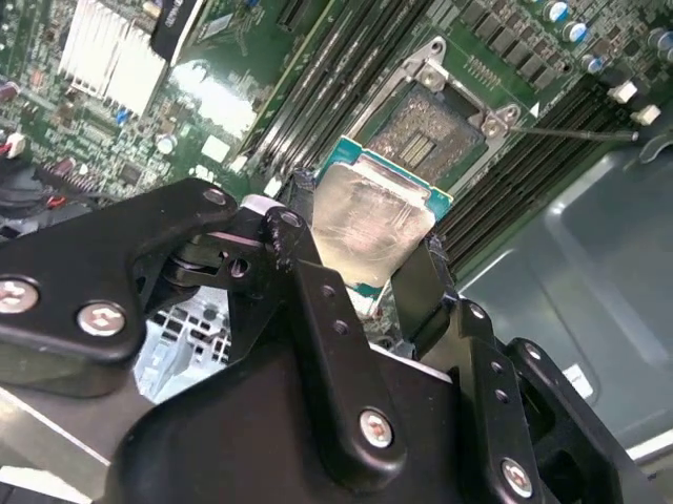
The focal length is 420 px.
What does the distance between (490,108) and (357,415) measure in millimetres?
206

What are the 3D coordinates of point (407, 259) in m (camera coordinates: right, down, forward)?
(0.027, 0.004, 0.153)

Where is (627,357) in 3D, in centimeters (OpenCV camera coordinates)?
(12.5, 4.6, 17.6)

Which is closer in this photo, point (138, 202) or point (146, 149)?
point (138, 202)

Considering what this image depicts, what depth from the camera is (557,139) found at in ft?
0.77

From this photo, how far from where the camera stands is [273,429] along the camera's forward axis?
62mm

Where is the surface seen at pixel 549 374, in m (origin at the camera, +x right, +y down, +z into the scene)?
(0.054, 0.031, 0.105)

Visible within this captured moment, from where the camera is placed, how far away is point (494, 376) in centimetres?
9.1

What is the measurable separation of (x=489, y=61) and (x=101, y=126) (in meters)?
0.21

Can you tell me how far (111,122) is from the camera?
23.4cm

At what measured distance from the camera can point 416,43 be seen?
20.7 centimetres

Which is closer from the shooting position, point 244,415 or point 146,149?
point 244,415

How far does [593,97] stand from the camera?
0.22 meters

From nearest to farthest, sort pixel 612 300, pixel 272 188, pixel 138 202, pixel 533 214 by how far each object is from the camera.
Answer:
pixel 138 202, pixel 612 300, pixel 272 188, pixel 533 214

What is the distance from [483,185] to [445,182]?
0.02 meters

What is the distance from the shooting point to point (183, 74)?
21.9 centimetres

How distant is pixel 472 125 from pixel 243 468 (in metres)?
0.22

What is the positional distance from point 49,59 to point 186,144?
7.8 centimetres

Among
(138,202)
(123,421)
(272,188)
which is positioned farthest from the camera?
(272,188)

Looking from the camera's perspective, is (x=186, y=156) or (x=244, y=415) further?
(x=186, y=156)

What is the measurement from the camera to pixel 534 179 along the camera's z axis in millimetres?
247

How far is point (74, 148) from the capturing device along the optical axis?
0.800ft

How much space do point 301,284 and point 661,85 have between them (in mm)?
241
